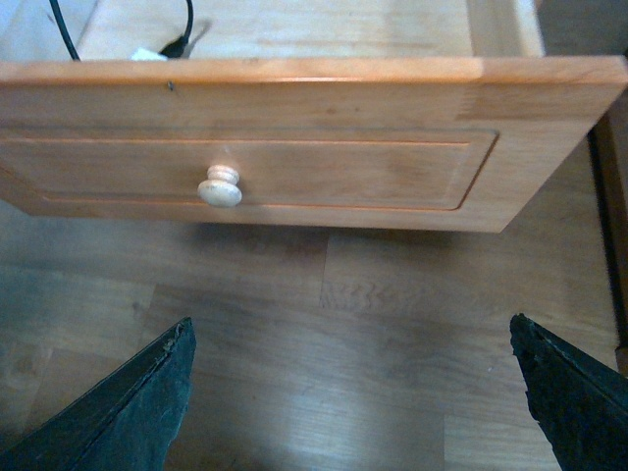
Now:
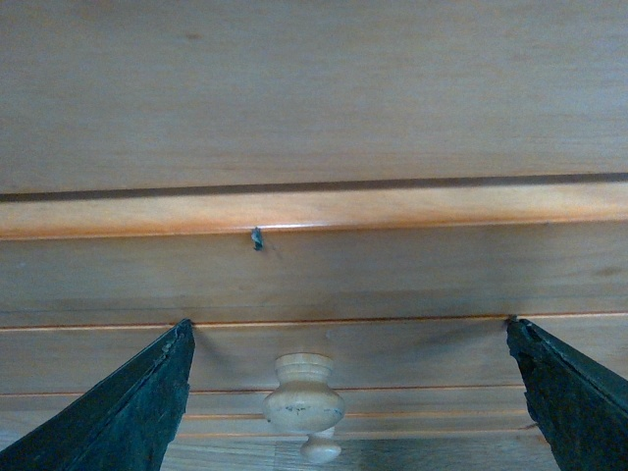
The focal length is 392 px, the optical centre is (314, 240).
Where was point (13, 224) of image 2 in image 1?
out of view
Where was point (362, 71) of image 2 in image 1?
out of view
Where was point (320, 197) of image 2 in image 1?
out of view
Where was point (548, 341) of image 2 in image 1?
on the gripper
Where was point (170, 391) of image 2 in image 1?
on the gripper
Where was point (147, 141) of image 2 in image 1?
out of view
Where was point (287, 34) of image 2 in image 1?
out of view
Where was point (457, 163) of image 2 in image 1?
out of view
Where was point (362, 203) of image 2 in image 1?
out of view
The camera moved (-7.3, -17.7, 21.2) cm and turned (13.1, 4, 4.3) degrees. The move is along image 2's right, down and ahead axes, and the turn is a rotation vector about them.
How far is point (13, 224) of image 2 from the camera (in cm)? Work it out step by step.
In image 1: out of view, so can't triangulate
Depth ≈ 6.9 cm
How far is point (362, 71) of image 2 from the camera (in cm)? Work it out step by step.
In image 1: out of view, so can't triangulate
Depth ≈ 5.4 cm
